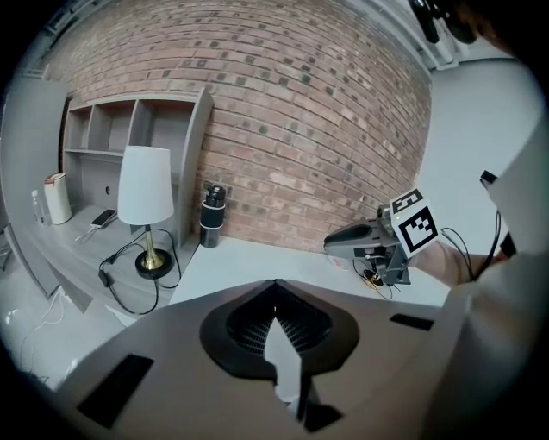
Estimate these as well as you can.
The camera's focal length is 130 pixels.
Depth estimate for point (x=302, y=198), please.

Around 0.600 meters.

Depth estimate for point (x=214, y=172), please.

Around 0.495 meters.

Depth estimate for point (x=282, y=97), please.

Around 0.408 meters.

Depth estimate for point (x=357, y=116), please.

Around 0.468 meters.

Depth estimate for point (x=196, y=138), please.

Around 0.375 meters.

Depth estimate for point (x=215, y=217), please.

Around 0.456 meters.

